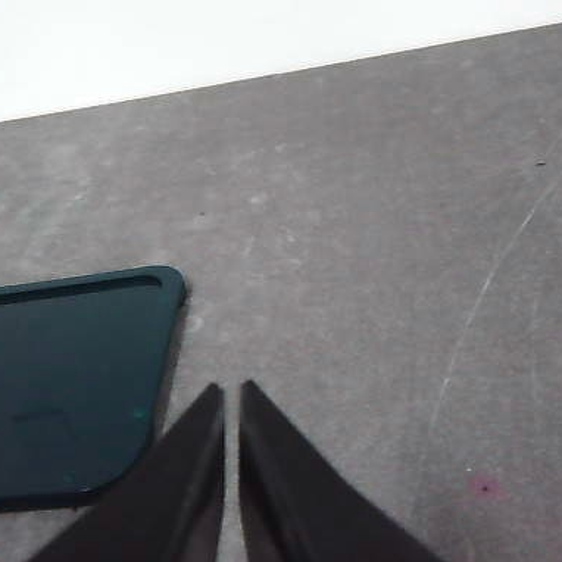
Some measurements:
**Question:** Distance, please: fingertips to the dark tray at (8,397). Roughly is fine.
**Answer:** about 24 cm

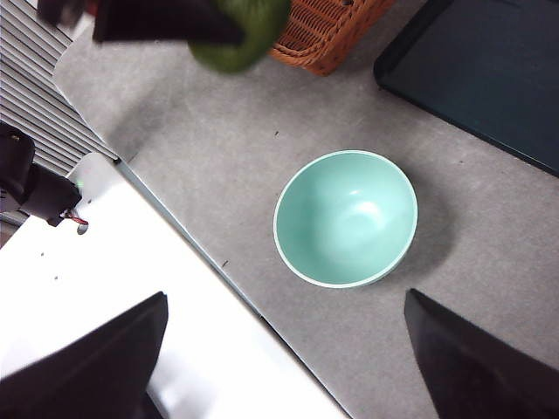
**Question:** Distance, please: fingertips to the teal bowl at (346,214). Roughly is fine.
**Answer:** about 26 cm

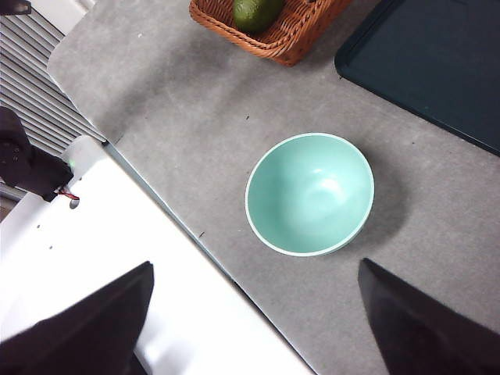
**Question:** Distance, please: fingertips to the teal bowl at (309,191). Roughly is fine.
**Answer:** about 26 cm

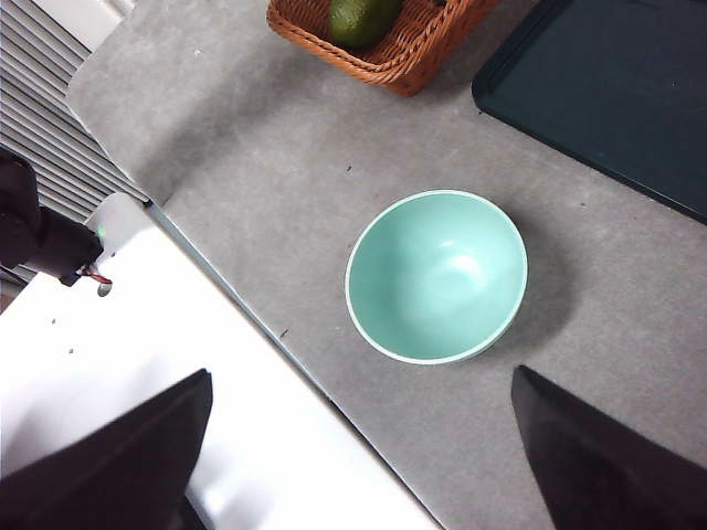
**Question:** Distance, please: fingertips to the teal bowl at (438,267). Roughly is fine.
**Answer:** about 26 cm

